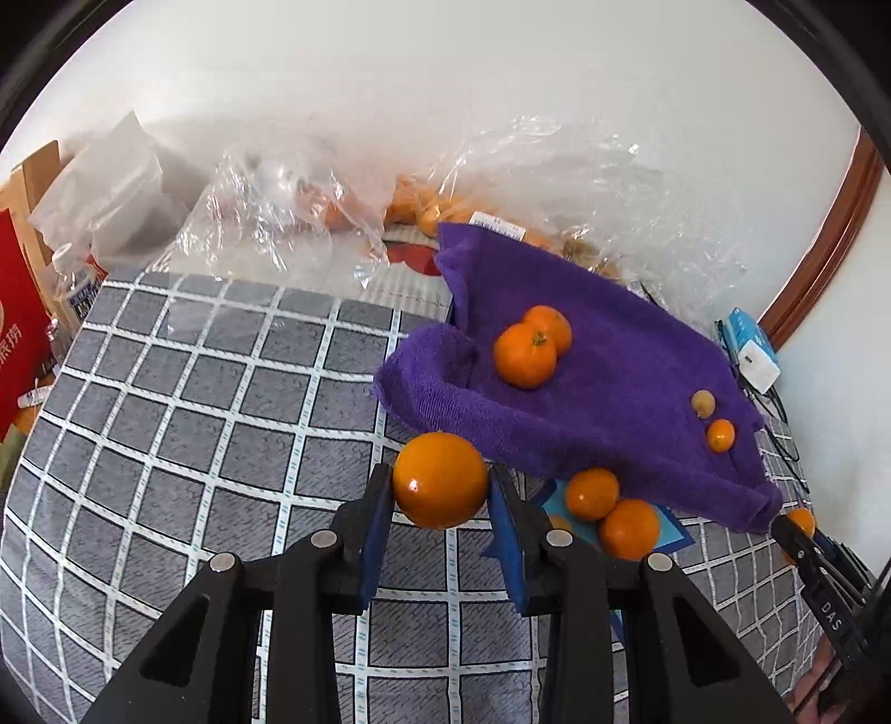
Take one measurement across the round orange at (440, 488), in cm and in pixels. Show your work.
Physical size ≈ 3.3 cm
Opposite edges: (440, 431), (440, 529)
Size in pixels = 529 − 431 = 98 px
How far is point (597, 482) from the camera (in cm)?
17.1
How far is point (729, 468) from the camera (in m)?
0.24
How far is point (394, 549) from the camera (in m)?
0.15
